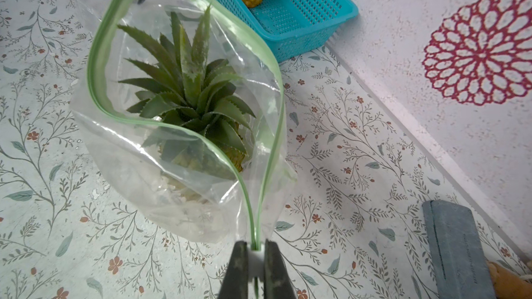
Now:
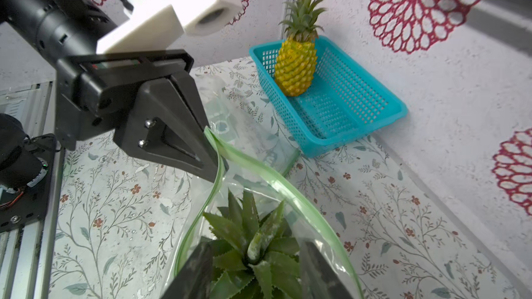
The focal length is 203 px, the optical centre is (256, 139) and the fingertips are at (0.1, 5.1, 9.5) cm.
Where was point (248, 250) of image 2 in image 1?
[180, 67]
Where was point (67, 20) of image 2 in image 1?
out of view
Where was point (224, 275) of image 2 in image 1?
[157, 96]
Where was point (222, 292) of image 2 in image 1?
[155, 109]
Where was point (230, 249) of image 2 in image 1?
[163, 74]
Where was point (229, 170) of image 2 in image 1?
out of view
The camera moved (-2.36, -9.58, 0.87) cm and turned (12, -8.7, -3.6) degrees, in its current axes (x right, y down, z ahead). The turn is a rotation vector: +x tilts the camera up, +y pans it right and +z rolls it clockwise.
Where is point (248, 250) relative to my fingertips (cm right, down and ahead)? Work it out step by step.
Same point in image 1: (180, 67)
Lens distortion: small, but non-square pixels can throw off triangulation
Estimated depth ≈ 15.9 cm
Right of the camera ≈ -0.6 cm
Down from the camera ≈ 8.1 cm
From the fingertips = (right, down, depth) - fingertips = (-0.6, 8.1, 15.9) - (0.1, 5.1, 9.5) = (-0.7, 3.0, 6.4) cm
Between the fingers? no
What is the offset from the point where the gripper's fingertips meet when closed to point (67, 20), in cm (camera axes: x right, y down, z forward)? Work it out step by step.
Same point in image 1: out of view, so can't triangulate
Estimated depth ≈ 13.9 cm
Right of the camera ≈ -13.0 cm
Down from the camera ≈ -7.6 cm
From the fingertips = (right, down, depth) - fingertips = (-13.0, -7.6, 13.9) - (0.1, 5.1, 9.5) = (-13.1, -12.7, 4.4) cm
Between the fingers? no
